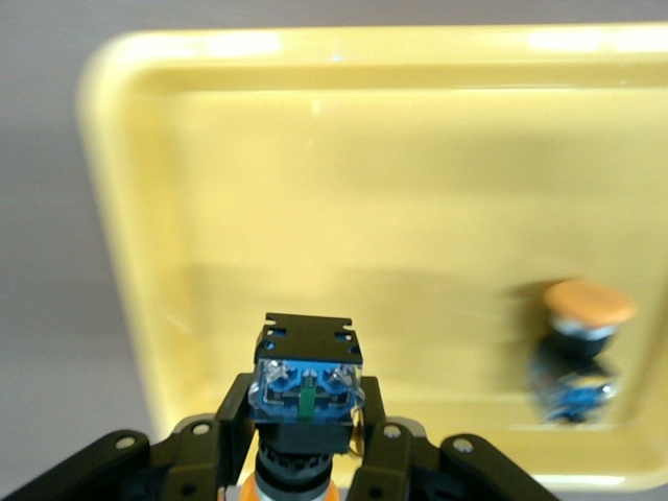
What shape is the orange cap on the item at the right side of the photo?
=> Round, like a mushroom top
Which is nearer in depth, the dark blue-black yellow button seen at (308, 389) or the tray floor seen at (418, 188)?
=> dark blue-black yellow button
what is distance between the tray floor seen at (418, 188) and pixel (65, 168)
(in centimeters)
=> 18.9
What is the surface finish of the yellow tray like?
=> Smooth, glossy and plain
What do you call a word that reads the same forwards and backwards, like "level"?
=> A palindrome
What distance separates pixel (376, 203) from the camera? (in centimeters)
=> 21.6
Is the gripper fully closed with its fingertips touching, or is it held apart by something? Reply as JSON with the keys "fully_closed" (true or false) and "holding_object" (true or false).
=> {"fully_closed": false, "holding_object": true}
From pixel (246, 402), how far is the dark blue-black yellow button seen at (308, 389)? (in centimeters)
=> 2.9
